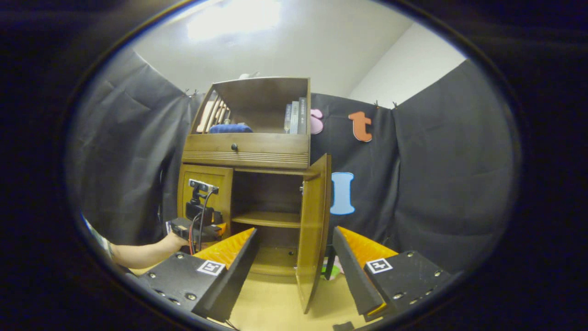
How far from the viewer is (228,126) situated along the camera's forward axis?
23.33 inches

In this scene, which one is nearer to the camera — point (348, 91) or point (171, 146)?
point (171, 146)

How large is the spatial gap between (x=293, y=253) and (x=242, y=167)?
66.1cm

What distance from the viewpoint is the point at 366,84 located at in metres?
1.764

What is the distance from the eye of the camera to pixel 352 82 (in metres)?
2.052

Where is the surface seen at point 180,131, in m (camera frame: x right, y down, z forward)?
(-0.911, -0.337, 0.878)

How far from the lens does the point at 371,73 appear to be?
1603 mm

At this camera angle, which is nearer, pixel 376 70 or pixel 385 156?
pixel 385 156

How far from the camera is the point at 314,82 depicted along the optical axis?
215.0 centimetres

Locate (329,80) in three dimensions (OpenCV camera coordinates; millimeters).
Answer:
(602, -1724, 2065)

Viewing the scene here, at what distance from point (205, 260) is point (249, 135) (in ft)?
1.818

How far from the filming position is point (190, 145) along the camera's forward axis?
1.744 feet

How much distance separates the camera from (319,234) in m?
0.253

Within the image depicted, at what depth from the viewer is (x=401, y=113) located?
96.0cm

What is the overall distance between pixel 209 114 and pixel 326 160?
31.54 inches

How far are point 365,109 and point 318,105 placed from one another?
0.425 meters

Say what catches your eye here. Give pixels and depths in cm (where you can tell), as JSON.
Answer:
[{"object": "small dark round knob", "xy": [234, 147], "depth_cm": 52.8}, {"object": "bare forearm", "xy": [142, 253]}]

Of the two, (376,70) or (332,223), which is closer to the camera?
(332,223)
